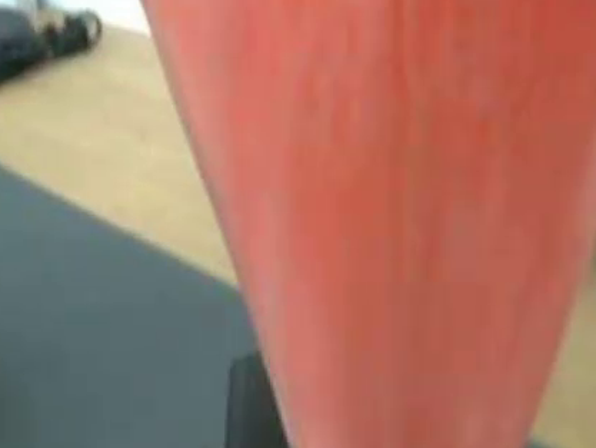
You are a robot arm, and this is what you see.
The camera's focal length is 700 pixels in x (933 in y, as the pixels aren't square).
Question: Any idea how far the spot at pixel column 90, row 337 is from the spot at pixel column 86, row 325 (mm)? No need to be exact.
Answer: 9 mm

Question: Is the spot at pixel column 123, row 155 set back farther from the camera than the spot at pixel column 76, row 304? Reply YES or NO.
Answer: YES

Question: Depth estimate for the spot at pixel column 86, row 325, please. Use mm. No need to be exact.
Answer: 364 mm

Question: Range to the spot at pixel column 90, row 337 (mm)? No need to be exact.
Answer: 358 mm

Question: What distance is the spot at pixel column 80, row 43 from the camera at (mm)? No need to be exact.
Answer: 703 mm

